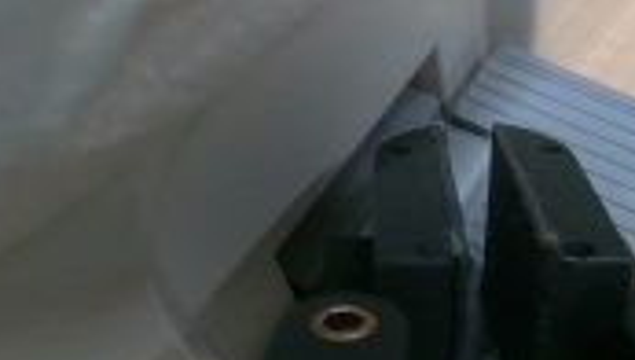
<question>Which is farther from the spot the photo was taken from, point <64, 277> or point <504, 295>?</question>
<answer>point <504, 295></answer>
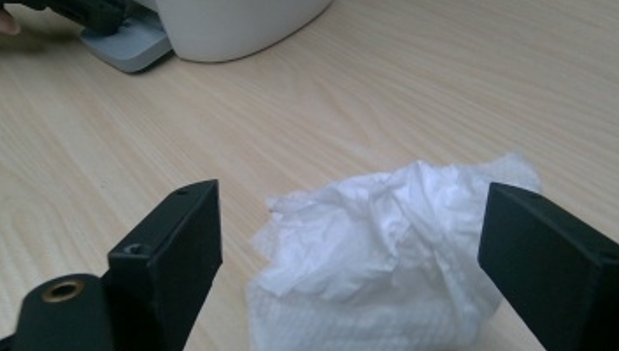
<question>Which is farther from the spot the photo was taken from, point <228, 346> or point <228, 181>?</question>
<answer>point <228, 181></answer>
